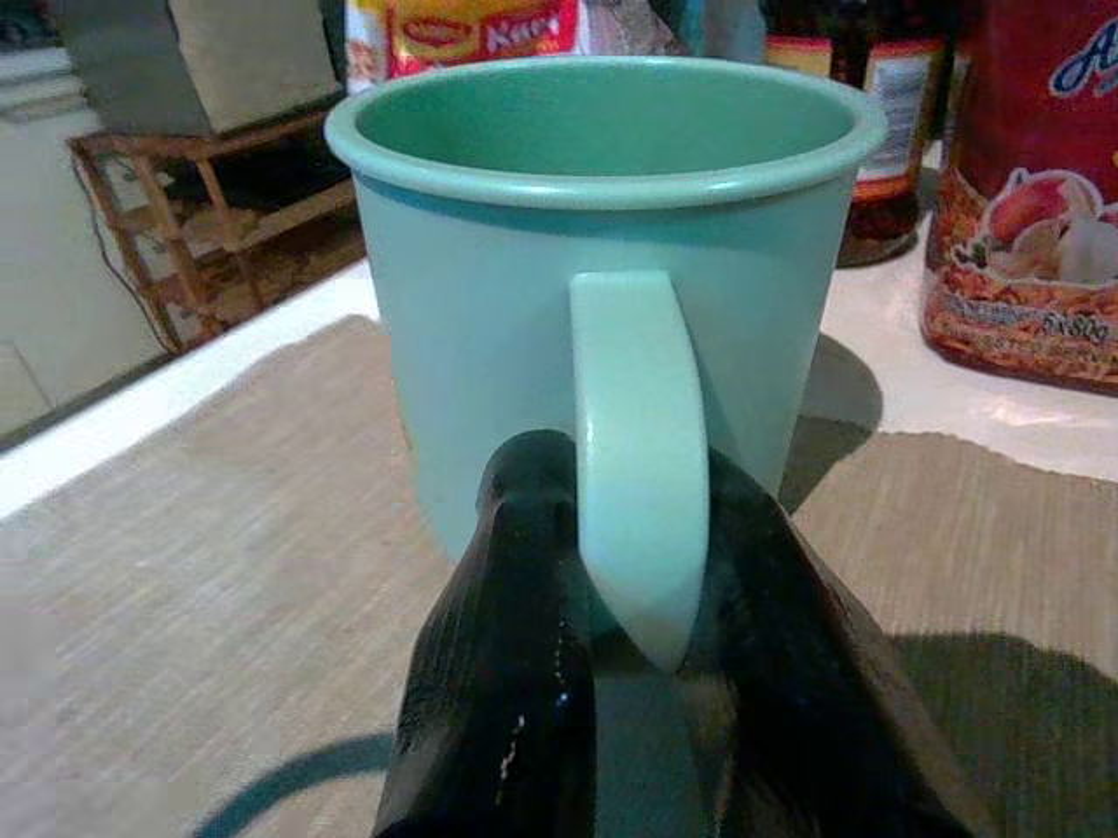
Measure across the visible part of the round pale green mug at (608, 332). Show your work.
Real size ≈ 7.8 cm
Edges: (373, 262), (801, 391)
Size in the image = √((801 − 373)² + (391 − 262)²) = 447 px
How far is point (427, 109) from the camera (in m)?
0.145
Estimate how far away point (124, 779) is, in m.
0.112
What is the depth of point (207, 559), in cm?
15.1
